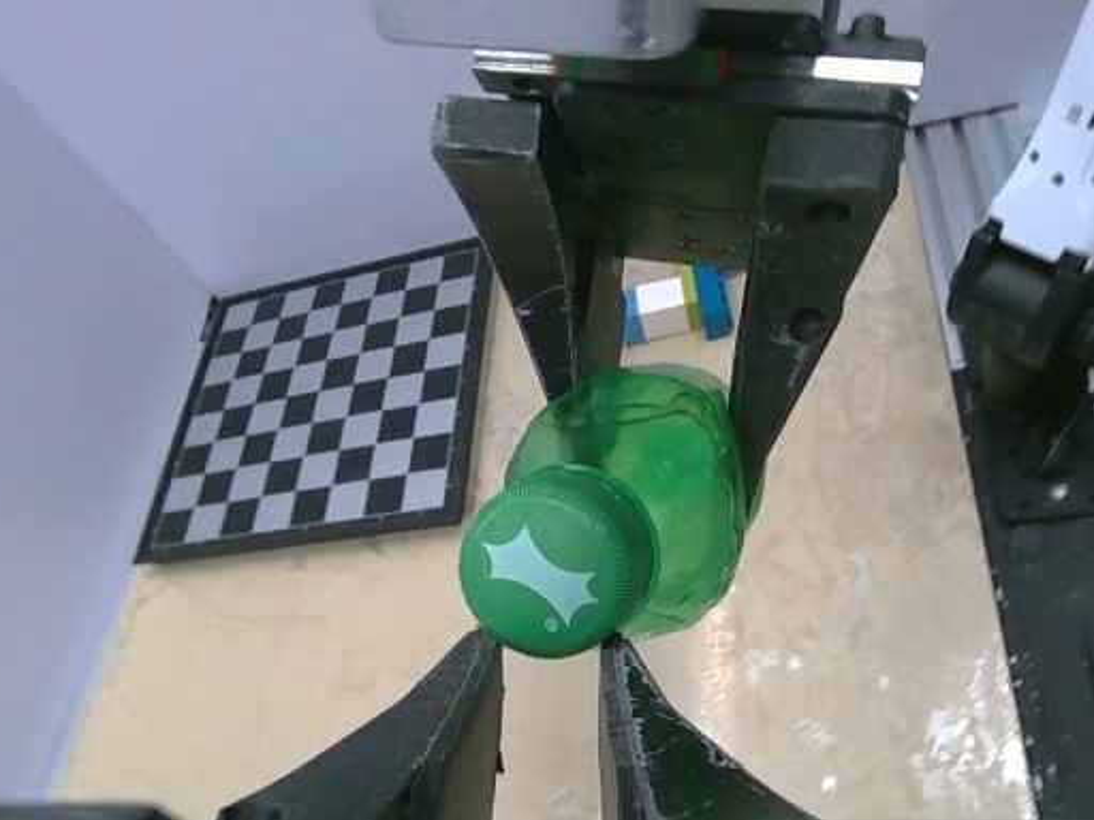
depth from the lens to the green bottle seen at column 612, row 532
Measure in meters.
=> approximately 0.127 m
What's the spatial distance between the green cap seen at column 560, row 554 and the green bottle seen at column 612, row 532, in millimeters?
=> approximately 8 mm
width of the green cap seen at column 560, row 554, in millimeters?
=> approximately 32 mm
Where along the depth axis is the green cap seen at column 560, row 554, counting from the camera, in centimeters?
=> approximately 12.8 cm
